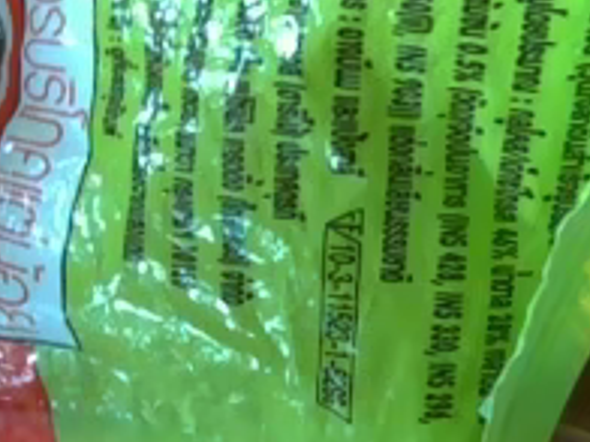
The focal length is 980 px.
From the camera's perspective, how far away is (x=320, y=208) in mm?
88

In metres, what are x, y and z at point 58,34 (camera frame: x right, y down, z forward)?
(-0.022, -0.018, 0.099)

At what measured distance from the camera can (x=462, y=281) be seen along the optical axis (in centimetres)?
8.6

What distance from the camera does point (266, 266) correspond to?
0.092 meters

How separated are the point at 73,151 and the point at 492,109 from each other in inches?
1.66

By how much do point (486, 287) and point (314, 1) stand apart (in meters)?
0.029

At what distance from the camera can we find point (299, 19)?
8.5 centimetres

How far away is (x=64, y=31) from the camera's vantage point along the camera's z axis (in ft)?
0.324

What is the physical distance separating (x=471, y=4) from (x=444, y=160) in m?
0.013

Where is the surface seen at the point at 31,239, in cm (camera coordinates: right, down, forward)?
(-2.6, 0.2, 10.5)

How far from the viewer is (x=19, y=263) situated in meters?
0.106

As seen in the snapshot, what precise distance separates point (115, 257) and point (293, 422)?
0.078 ft

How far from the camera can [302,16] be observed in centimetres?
8.5

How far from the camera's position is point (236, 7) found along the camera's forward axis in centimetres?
8.8

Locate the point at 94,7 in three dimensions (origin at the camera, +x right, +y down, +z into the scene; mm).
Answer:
(-18, -20, 96)

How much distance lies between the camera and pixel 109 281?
101 mm

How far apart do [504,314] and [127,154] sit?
0.039 meters

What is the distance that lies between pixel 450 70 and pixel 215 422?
43 mm
